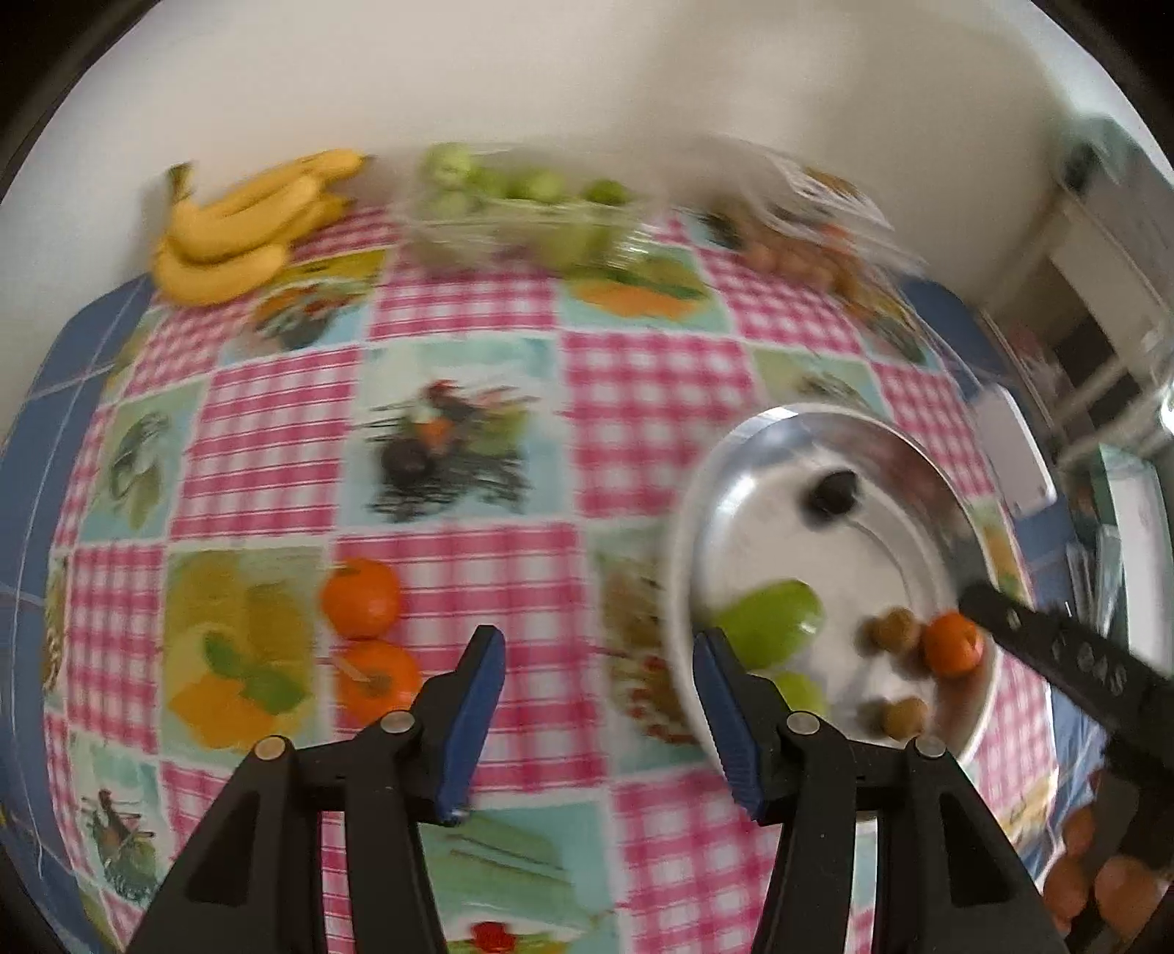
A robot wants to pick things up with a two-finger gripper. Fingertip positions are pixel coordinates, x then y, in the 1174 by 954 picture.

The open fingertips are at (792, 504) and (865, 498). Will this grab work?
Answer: Yes

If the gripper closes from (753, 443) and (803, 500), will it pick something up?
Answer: No

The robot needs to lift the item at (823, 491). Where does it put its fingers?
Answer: [[803, 470], [857, 522]]

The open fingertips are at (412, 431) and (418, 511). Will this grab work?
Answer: Yes

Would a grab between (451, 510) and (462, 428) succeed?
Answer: No

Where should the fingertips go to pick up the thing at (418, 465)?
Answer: [[368, 491], [453, 448]]

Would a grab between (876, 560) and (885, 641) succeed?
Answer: No

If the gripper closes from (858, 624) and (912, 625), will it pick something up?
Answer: Yes

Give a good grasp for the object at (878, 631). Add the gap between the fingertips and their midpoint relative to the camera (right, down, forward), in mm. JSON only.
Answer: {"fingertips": [[879, 594], [894, 671]], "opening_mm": 45, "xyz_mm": [162, 64, 206]}

